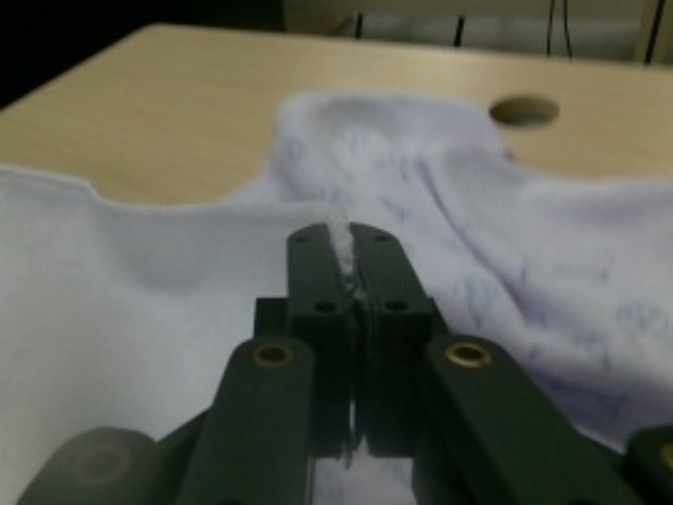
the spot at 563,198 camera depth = 31.8 centimetres
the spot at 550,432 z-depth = 6.0 centimetres
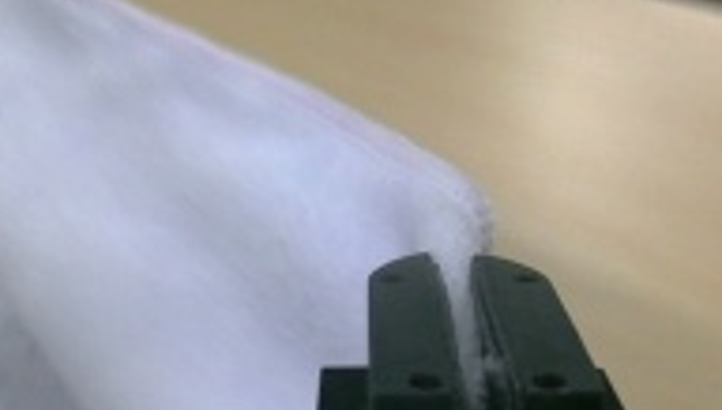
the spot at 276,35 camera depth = 55.8 centimetres
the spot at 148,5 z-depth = 63.6 centimetres
